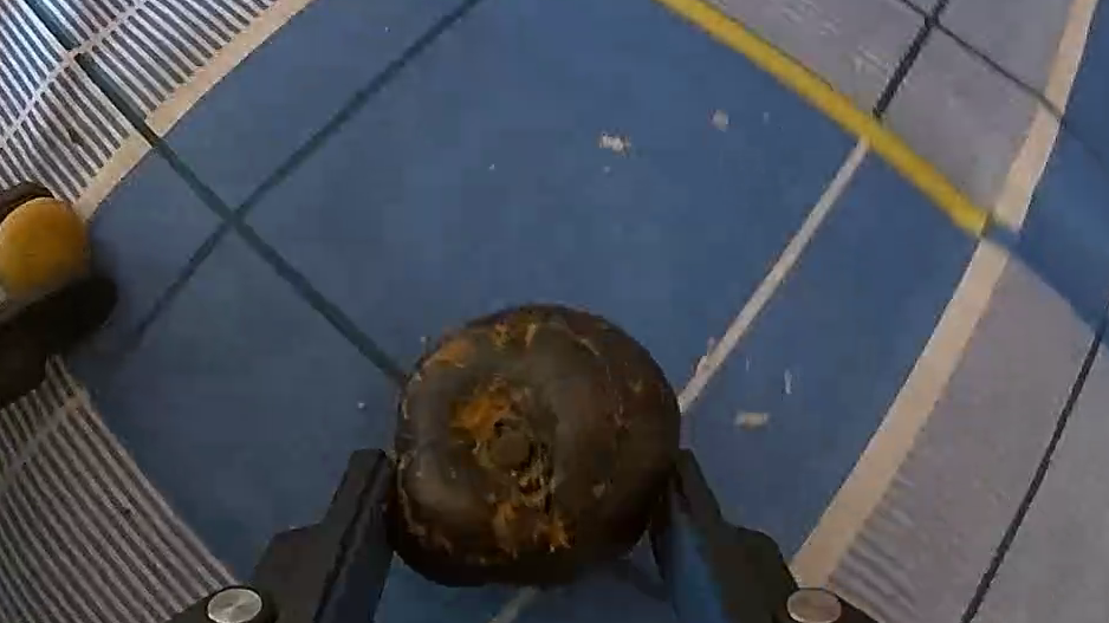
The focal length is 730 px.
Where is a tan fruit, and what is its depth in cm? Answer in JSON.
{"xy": [37, 244], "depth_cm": 13.1}
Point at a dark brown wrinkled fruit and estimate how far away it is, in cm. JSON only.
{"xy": [533, 461], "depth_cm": 10.3}
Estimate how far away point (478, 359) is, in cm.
11.1
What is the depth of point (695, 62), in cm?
15.9
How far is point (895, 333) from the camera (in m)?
0.14
